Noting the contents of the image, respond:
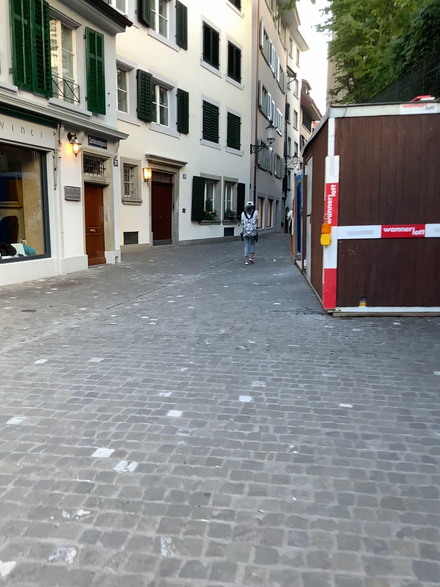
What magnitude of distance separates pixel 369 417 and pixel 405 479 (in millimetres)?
688

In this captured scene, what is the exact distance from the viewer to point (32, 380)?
3.78m

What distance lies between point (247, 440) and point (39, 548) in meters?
1.22

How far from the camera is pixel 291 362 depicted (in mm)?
4102

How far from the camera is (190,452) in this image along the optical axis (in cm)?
262

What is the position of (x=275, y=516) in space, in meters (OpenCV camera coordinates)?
(0.23, 0.96, 2.04)

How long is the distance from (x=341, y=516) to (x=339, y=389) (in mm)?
1465

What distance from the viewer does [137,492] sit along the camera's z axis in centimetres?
223

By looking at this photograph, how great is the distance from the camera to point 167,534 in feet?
6.34

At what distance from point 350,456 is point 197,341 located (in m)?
2.50

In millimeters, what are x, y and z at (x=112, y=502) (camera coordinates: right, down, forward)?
(-473, 953, 2162)

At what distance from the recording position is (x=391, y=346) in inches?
177

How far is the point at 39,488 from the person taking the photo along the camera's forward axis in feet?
7.50

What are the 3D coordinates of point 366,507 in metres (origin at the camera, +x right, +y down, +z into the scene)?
(0.63, 0.94, 2.09)

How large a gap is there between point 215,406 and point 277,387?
1.77ft

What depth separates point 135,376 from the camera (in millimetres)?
3857

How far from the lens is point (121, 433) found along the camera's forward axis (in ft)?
9.36
